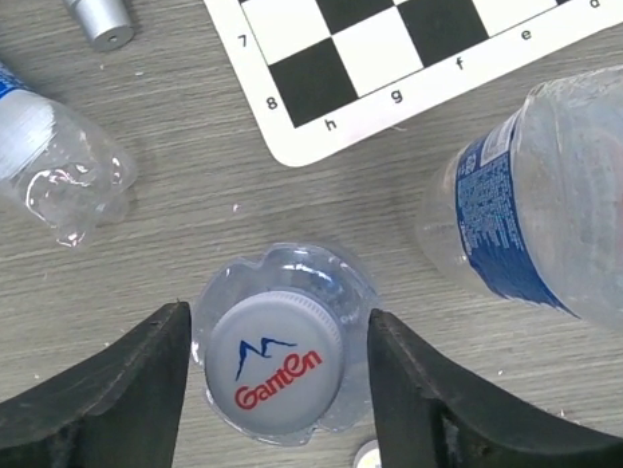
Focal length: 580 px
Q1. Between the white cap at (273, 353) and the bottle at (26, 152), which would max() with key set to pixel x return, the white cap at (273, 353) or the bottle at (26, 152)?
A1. the white cap

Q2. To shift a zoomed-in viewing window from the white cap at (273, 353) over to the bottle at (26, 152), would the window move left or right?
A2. left

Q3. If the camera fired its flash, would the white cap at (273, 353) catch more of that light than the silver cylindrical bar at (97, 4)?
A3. yes

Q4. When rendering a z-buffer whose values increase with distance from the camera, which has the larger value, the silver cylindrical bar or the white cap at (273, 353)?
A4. the silver cylindrical bar

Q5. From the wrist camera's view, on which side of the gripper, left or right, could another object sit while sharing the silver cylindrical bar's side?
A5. left

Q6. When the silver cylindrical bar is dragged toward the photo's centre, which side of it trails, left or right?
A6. left

